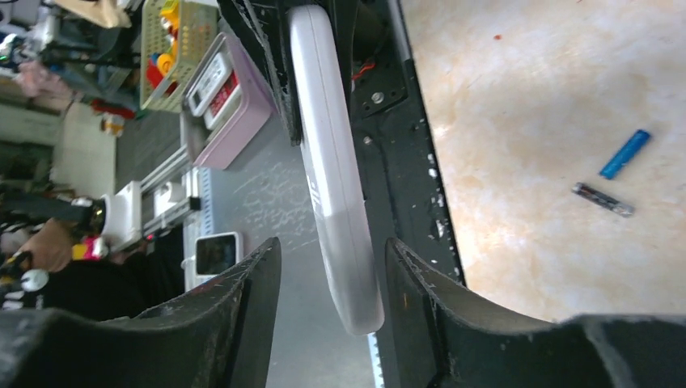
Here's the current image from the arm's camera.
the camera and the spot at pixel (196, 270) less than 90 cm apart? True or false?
true
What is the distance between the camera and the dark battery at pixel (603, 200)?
Maybe 27.5 cm.
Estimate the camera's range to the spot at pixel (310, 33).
It's roughly 12.4 cm from the lens.
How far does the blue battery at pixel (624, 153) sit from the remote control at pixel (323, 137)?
roughly 26.6 cm
